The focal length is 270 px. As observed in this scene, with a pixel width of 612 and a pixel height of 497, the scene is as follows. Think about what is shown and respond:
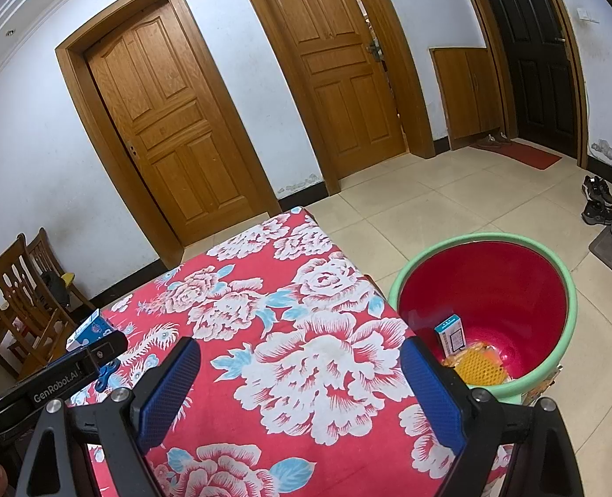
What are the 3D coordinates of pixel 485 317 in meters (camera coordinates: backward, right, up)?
(-0.401, 0.328, -0.119)

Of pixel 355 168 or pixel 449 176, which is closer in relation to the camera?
pixel 449 176

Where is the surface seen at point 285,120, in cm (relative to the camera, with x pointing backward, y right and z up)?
(-161.4, -12.7, 83.1)

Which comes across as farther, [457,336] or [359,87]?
[359,87]

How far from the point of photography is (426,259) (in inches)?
14.24

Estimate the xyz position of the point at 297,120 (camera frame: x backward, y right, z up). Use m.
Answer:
(-1.635, -0.049, 0.840)

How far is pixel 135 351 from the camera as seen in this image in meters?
0.36

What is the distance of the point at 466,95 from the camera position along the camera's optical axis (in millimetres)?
1703

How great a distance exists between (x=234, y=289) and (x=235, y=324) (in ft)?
0.25

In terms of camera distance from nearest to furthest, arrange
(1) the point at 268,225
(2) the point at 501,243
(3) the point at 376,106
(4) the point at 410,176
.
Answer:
1. (2) the point at 501,243
2. (1) the point at 268,225
3. (4) the point at 410,176
4. (3) the point at 376,106

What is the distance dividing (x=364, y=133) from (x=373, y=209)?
0.84 m

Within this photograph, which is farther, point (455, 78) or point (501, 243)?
point (455, 78)

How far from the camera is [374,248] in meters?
1.29

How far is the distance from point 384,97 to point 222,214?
1.65m

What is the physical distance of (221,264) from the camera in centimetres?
48.5

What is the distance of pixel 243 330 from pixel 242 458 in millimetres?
164

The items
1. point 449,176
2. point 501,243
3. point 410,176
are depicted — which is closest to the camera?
point 501,243

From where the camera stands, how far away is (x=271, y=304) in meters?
0.34

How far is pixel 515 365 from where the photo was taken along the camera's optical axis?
343 millimetres

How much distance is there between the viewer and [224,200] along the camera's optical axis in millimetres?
1998

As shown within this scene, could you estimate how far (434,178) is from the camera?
5.416 ft

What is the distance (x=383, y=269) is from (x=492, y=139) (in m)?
1.79

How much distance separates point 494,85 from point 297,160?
1.99 meters
